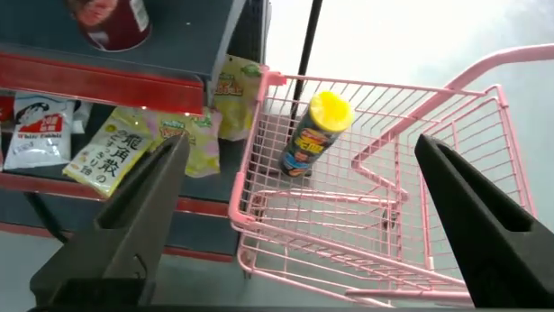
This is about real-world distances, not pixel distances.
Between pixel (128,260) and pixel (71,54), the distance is 0.30 m.
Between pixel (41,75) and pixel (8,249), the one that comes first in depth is pixel (41,75).
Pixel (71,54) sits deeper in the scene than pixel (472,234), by 0.21 m.
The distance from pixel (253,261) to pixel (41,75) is 0.82 m.
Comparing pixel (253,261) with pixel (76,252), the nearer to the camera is pixel (76,252).
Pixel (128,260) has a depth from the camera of 0.07 m.
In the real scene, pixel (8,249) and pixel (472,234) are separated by 1.38 m, point to point.
